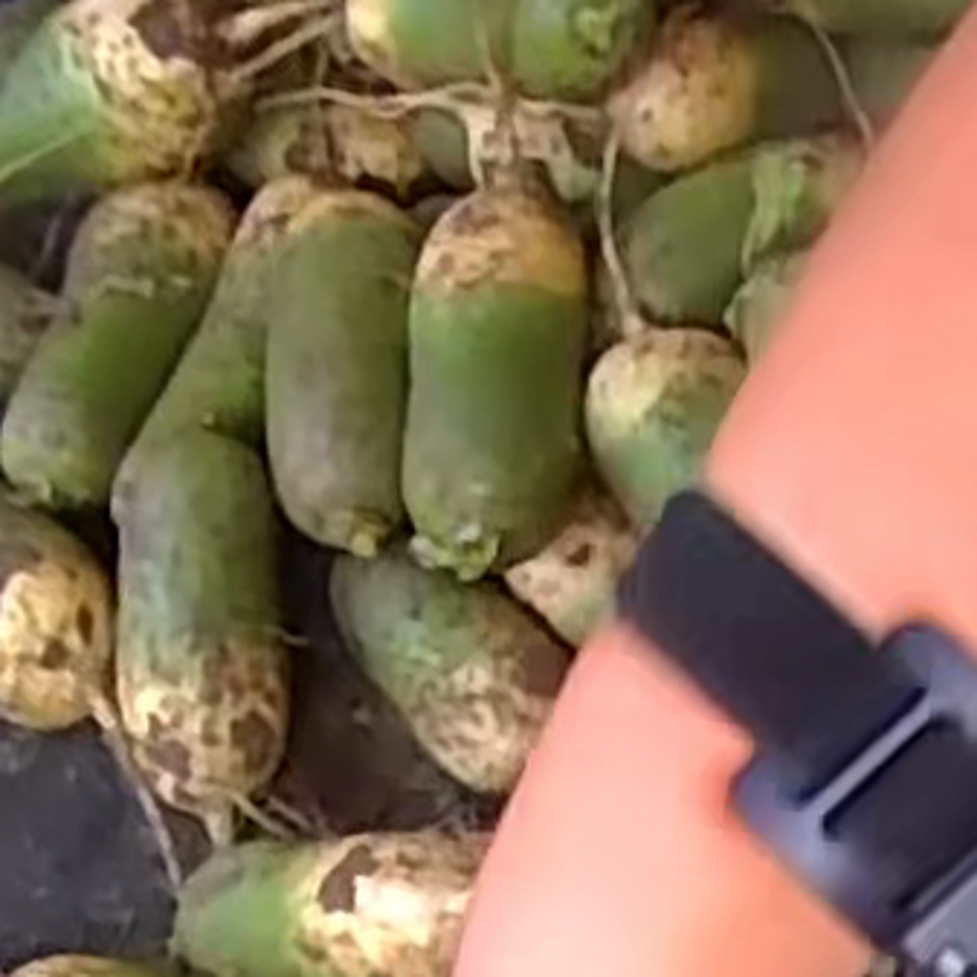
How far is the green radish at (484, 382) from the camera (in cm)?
74.9
